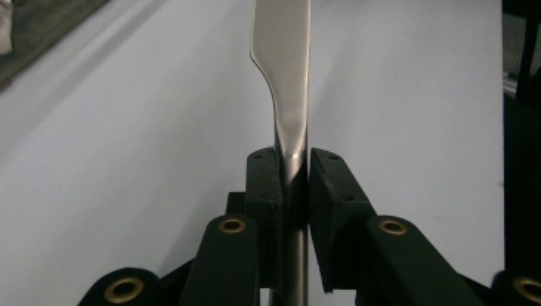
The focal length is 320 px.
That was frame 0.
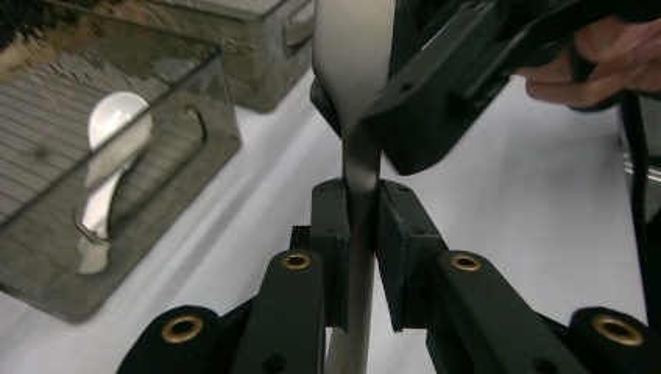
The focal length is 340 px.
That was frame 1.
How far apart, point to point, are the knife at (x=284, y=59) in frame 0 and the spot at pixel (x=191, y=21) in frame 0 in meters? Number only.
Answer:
0.140
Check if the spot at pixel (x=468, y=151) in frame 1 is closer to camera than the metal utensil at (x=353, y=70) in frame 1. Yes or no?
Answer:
no
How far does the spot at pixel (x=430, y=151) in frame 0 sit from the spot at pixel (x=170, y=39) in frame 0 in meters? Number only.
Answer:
0.170
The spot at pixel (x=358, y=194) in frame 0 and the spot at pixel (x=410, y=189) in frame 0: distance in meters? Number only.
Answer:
0.099
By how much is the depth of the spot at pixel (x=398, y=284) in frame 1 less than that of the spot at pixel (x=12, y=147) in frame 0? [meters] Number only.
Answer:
0.079
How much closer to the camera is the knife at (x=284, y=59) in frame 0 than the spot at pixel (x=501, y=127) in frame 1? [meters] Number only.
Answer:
0.166
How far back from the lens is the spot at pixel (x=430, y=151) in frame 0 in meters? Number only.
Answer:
0.178
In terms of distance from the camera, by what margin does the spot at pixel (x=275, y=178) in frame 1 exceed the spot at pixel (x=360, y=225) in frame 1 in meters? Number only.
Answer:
0.142
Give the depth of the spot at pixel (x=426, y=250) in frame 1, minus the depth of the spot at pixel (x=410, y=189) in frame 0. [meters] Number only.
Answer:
-0.092
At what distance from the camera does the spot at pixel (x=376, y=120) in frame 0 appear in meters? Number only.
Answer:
0.185
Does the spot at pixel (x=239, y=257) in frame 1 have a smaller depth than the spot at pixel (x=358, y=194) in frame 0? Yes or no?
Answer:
no
